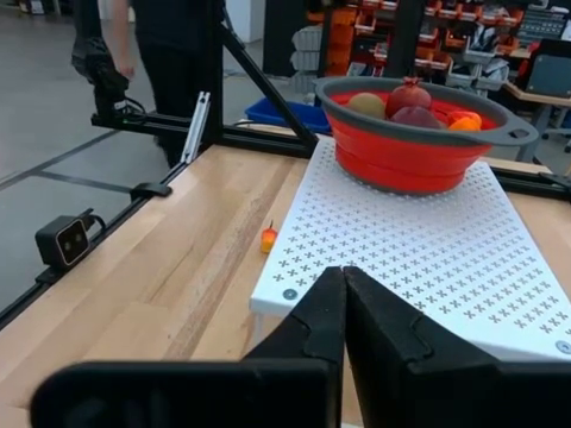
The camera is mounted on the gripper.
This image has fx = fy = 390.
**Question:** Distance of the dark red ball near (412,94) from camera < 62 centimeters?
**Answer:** Yes

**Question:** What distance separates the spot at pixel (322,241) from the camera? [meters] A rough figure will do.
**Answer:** Close to 0.30 meters.

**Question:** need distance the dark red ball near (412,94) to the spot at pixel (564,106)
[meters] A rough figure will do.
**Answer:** Straight line: 2.32 meters.

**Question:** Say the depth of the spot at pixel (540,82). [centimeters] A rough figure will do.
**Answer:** That's 214 centimeters.

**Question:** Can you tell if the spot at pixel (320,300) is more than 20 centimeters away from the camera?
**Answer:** No

